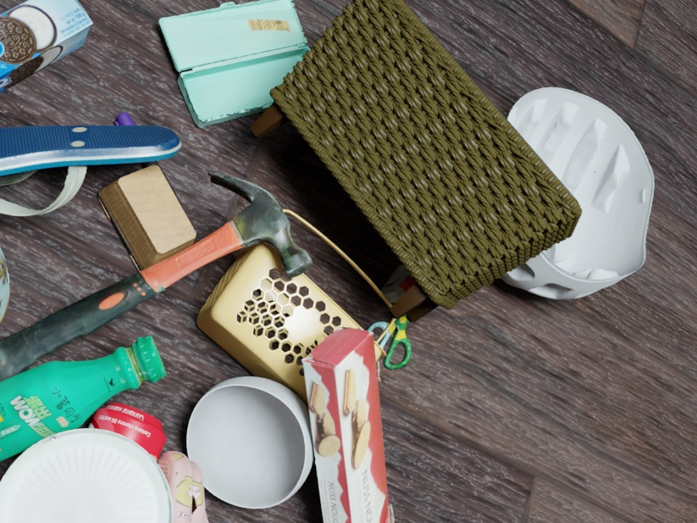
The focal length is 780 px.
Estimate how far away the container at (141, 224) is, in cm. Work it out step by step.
Edges: (122, 176), (167, 257)
True span: about 9.9 cm
Span in the image = sqrt((167 - 122)^2 + (257 - 176)^2) = 93 px
Depth = focal length * true span / span in the image = 780 * 9.9 / 93 = 83.0 cm
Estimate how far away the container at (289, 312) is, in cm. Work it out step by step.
Edges: (197, 313), (305, 398)
True span: about 15.1 cm
Span in the image = sqrt((305 - 197)^2 + (398 - 313)^2) = 137 px
Depth = focal length * true span / span in the image = 780 * 15.1 / 137 = 86.0 cm
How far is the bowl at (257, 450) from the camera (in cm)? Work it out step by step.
Edges: (249, 376), (249, 509)
True span: about 13.7 cm
Span in the image = 509 - 376 = 133 px
Depth = focal length * true span / span in the image = 780 * 13.7 / 133 = 80.3 cm
